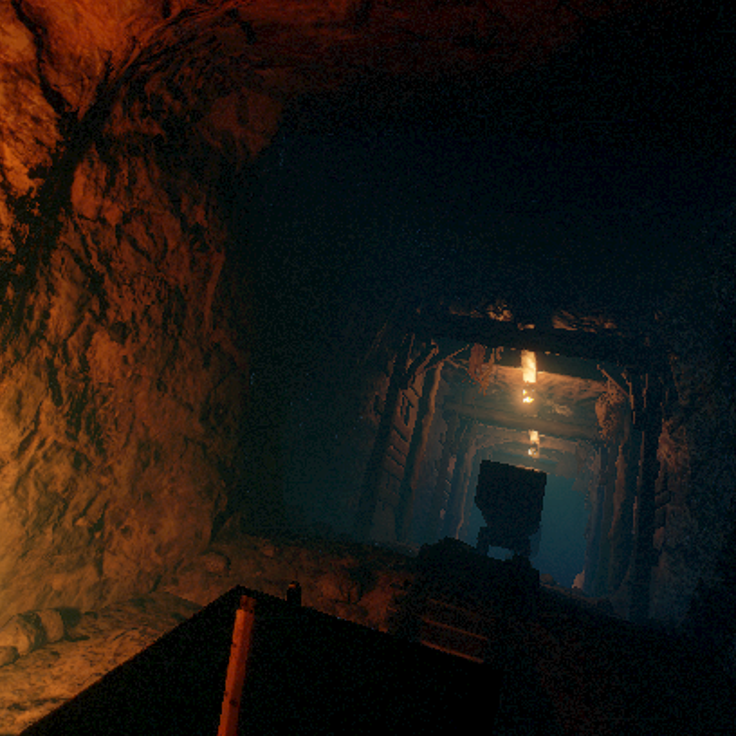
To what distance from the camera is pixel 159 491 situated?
17.3 ft

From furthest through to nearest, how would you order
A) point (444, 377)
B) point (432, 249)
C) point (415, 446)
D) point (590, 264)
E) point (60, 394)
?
1. point (444, 377)
2. point (415, 446)
3. point (432, 249)
4. point (590, 264)
5. point (60, 394)

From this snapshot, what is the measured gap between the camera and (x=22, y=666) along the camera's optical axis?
4.09 meters

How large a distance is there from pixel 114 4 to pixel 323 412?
6883mm

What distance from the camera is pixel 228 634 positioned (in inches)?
88.8

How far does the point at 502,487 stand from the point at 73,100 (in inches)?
317

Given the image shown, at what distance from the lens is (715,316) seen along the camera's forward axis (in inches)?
287

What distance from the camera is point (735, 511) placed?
523cm

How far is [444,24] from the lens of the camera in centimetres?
340

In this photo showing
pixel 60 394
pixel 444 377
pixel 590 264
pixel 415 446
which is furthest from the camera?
pixel 444 377

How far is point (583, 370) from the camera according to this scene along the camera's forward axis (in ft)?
39.0

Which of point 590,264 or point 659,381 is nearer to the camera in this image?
point 590,264

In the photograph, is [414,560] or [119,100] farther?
[414,560]

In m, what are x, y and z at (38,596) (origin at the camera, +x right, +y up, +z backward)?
(-2.44, -1.66, -4.56)

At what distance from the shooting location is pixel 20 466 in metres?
4.24

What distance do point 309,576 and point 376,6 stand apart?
4.46 m

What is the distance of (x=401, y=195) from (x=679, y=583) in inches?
284

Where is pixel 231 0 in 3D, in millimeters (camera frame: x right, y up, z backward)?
(-775, 2089, -3063)

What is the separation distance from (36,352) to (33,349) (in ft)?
0.15

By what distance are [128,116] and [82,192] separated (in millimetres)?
652

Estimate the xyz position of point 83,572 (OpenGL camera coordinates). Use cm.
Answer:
(-224, -158, -482)

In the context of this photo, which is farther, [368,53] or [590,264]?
[590,264]

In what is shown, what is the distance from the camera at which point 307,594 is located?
509 centimetres
